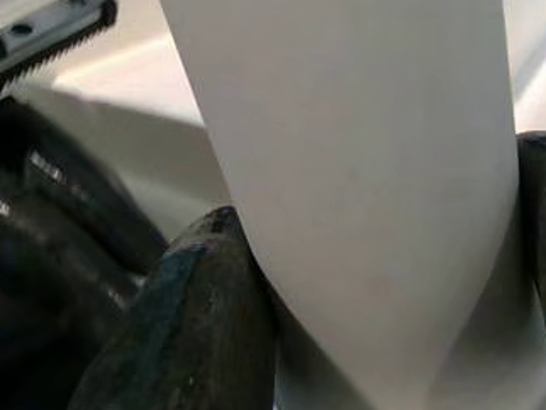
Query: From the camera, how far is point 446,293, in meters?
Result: 0.074 m
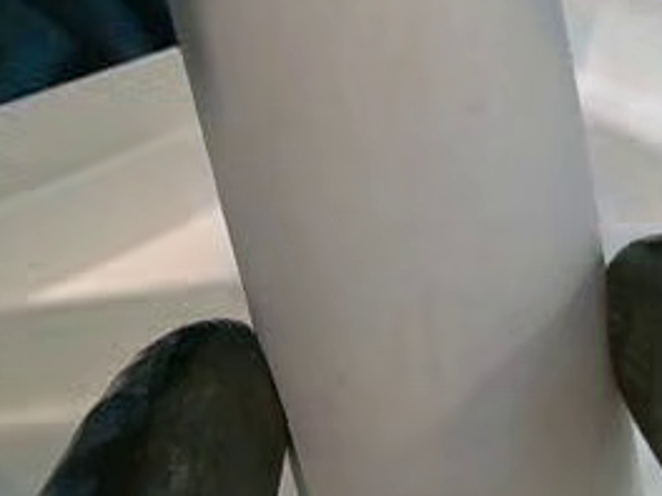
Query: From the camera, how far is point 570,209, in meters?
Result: 0.085 m
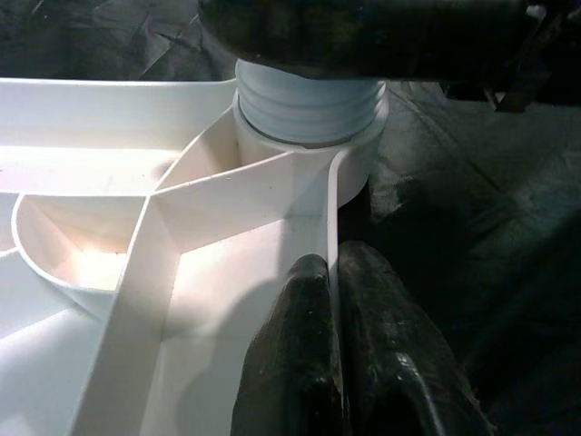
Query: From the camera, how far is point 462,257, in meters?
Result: 0.133 m
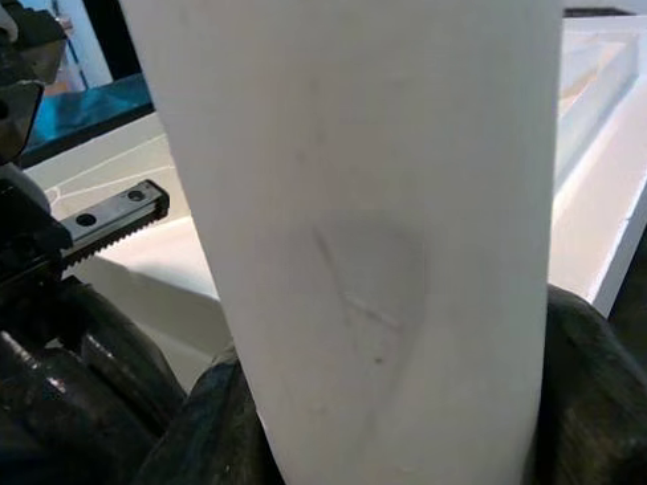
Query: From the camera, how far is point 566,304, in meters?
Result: 0.069 m
